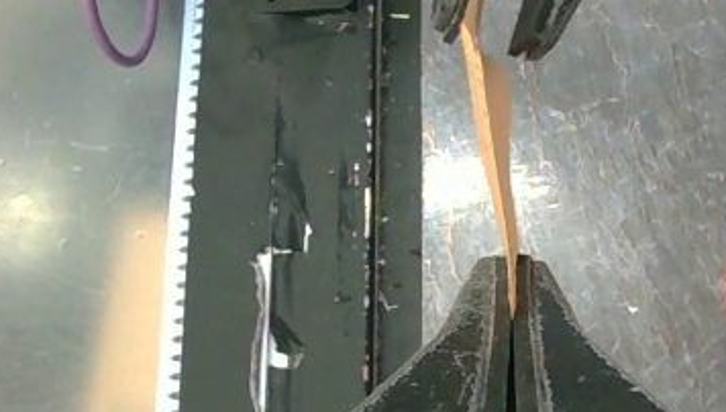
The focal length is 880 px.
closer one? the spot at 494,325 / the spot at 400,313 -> The spot at 494,325.
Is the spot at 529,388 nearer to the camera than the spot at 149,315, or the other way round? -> The spot at 529,388.
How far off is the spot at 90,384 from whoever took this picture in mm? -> 570 millimeters.
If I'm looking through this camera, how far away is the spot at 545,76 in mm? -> 539 millimeters.
